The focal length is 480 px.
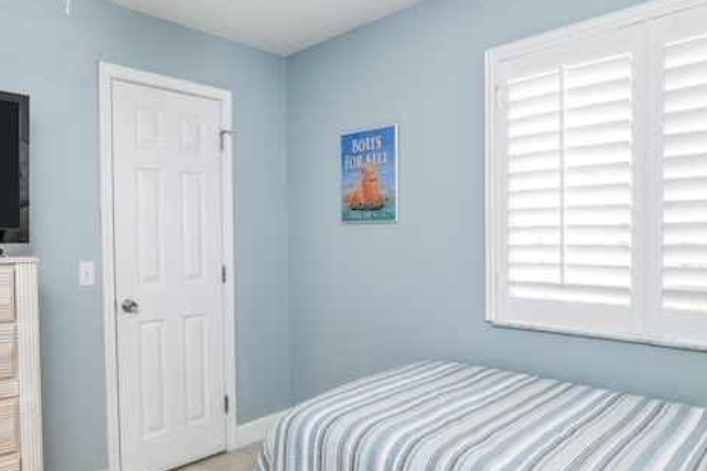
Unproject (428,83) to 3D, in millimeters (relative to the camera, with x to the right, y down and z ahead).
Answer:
(392, -802, 2615)

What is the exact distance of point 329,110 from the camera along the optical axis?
311cm

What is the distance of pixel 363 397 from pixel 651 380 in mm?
1122

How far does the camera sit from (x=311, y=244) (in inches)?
127

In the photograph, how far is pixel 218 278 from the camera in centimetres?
297

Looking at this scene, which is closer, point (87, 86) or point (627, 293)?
point (627, 293)

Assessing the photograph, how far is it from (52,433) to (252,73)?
2.38 m

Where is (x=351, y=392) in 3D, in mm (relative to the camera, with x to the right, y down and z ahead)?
(-12, 616, 1867)

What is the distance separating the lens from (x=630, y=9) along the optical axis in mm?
1977

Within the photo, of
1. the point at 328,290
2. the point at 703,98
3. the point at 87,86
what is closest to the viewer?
the point at 703,98

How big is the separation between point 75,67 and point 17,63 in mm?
256

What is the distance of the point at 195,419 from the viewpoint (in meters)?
2.85

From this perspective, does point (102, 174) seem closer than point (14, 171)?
No

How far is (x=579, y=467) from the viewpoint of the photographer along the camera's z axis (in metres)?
1.28

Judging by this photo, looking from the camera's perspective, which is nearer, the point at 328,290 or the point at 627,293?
the point at 627,293

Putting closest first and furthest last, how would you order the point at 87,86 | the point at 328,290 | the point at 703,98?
the point at 703,98 < the point at 87,86 < the point at 328,290

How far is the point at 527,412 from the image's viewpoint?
5.52 ft

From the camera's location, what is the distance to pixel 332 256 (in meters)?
3.09

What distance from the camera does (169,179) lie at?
2748 mm

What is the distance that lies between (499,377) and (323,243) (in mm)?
1439

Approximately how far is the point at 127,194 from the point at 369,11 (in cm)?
167

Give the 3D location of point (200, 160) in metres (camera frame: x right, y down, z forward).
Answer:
(-0.93, -0.45, 2.89)

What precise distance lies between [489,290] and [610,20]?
1.22m
